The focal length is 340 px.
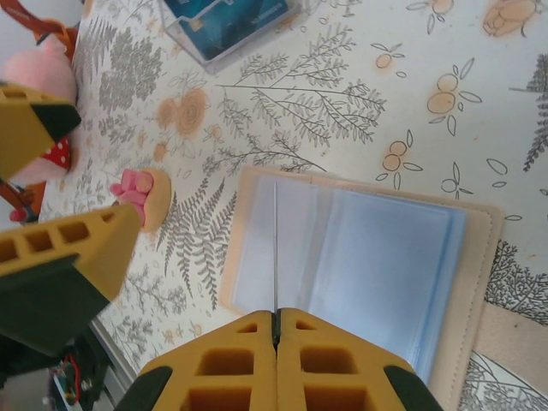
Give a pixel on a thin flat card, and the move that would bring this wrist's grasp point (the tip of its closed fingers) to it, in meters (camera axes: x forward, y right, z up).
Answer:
(274,248), offset (0.122, -0.001, 0.006)

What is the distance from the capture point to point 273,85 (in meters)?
0.242

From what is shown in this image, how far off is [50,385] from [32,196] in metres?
0.347

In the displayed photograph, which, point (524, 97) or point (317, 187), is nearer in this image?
point (524, 97)

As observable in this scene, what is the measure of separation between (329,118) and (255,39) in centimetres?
9.8

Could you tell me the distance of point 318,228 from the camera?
0.651 ft

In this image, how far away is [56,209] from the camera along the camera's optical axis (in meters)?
0.517

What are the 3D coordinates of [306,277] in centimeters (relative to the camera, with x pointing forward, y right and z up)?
(20.1, 1.9, -4.3)

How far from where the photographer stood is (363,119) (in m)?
0.193

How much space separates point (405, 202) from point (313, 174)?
0.206ft

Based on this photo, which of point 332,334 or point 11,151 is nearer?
point 332,334

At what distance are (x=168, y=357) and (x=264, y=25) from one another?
0.237 metres

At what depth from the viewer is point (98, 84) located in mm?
456

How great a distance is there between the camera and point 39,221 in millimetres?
571

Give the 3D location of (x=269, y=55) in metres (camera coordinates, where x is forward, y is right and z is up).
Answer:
(0.248, -0.004, 0.110)

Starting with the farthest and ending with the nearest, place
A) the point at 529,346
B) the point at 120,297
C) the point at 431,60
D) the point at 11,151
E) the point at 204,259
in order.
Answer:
1. the point at 120,297
2. the point at 204,259
3. the point at 11,151
4. the point at 431,60
5. the point at 529,346

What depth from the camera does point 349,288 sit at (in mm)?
182

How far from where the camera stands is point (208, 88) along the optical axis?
0.293 metres
